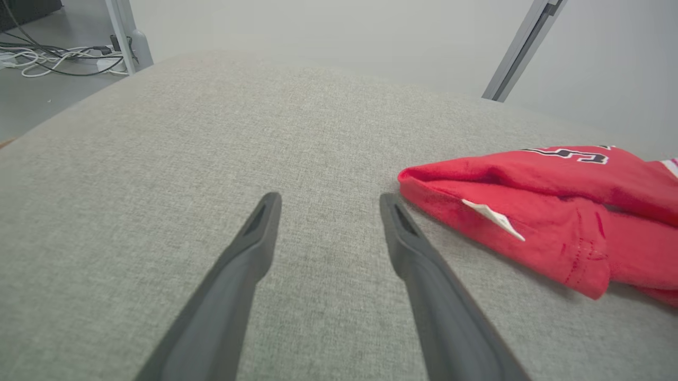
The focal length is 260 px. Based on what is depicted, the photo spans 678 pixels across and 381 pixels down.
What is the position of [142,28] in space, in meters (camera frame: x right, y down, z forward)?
(-0.538, -0.427, 0.686)

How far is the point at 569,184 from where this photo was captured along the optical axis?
16.3cm

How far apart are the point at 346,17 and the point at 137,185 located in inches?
23.49

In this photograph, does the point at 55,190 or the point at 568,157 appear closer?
the point at 55,190

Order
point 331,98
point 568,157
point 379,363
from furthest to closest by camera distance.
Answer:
point 331,98 → point 568,157 → point 379,363

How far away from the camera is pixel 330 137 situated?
0.748 ft

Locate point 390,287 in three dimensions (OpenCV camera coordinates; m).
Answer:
(0.029, 0.057, 0.142)

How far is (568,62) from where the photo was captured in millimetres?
576

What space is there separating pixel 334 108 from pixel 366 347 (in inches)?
8.41

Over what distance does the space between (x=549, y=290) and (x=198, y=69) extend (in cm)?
39.1

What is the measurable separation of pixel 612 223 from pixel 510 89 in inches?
24.29

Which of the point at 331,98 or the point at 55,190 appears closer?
the point at 55,190

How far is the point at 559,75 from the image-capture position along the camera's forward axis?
59.9 centimetres

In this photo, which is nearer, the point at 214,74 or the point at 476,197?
the point at 476,197

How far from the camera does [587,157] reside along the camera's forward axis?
0.20m

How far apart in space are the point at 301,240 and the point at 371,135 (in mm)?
127

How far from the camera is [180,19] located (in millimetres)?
656

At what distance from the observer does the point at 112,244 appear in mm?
139

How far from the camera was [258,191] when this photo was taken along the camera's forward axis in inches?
6.88

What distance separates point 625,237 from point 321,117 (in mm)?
238

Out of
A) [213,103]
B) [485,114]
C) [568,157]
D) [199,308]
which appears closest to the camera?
[199,308]

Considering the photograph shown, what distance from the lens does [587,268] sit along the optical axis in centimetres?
13.7

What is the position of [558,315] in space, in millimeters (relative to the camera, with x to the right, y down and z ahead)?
(127, 76, 143)
